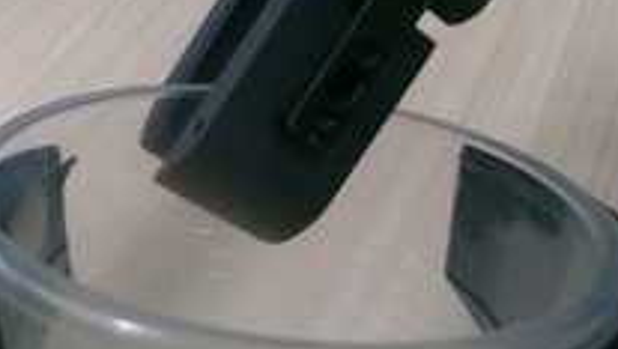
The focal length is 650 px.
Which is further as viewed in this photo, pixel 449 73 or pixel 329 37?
pixel 449 73

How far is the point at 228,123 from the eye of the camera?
3.53 inches

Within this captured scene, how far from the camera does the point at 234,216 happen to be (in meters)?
0.098

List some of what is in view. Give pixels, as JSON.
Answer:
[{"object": "single clear plastic cup", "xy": [282, 314]}]

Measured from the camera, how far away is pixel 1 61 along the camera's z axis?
13.80 inches

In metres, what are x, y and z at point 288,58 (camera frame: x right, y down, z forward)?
(-0.003, -0.016, 0.090)

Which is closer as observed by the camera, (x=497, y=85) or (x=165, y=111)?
(x=165, y=111)

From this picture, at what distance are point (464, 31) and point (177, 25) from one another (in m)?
0.152

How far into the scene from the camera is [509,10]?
333 mm

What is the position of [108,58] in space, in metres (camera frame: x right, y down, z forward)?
(-0.109, -0.063, 0.339)

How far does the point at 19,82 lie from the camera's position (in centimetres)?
32.9

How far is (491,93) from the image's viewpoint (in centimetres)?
28.2

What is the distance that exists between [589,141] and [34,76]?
264mm

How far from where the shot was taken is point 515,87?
0.284 metres

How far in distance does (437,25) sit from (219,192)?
10.13 inches

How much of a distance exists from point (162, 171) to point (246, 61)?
0.070ft

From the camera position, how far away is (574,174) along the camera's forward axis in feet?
0.796
